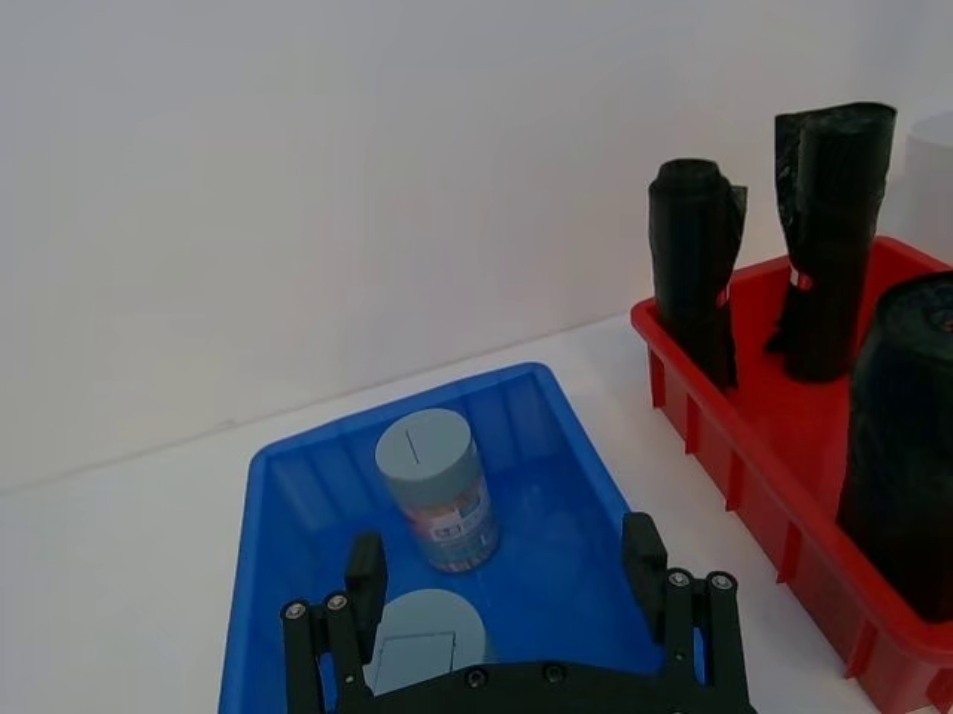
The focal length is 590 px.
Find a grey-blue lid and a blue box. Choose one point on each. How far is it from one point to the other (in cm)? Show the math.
Grey-blue lid: pixel (428, 460), depth ≈ 28.3 cm
Blue box: pixel (551, 595), depth ≈ 30.1 cm
Gap in the image plane ≈ 9.6 cm
Depth gap = 30.1 - 28.3 = 1.8 cm
Total distance = √(gap in the image plane² + depth gap²) = √(9.6² + 1.8²) = 9.8 cm
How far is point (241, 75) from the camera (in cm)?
34.8
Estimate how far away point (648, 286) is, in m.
0.490
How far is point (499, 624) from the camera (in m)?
0.296
